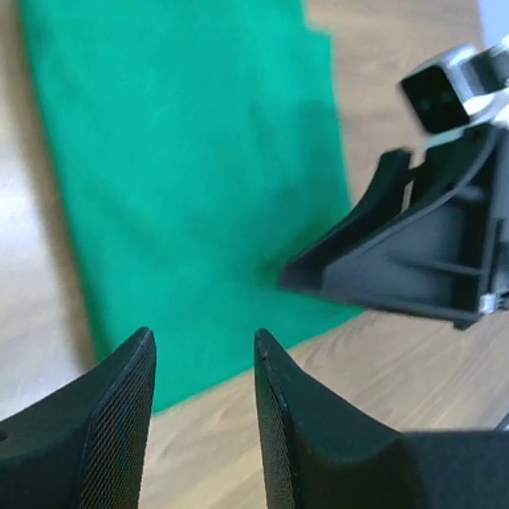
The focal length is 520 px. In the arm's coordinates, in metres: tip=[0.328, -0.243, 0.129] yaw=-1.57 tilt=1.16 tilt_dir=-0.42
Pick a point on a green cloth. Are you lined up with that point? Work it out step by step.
Green cloth: at (183, 76)
Where the gripper would land if lowered straight down: (35, 339)
Gap right in the image: about 0.072 m
Gap up in the image: about 0.144 m
Image right, in the arm's axes = (cos(yaw), sin(yaw)) = (cos(-1.57), sin(-1.57)) = (0.001, -1.000)
Image up, in the arm's axes = (-sin(yaw), cos(yaw)) = (1.000, 0.001)
Move = gap right * image right + gap up * image up = 0.072 * (0.001, -1.000) + 0.144 * (1.000, 0.001) = (0.144, -0.072) m
Goal = tip + move = (0.328, -0.243) + (0.144, -0.072) = (0.472, -0.315) m
Length of the move = sqrt(0.144^2 + (-0.072)^2) = 0.161 m
Lined up (within 0.02 m)? 0.161 >= 0.02, so no
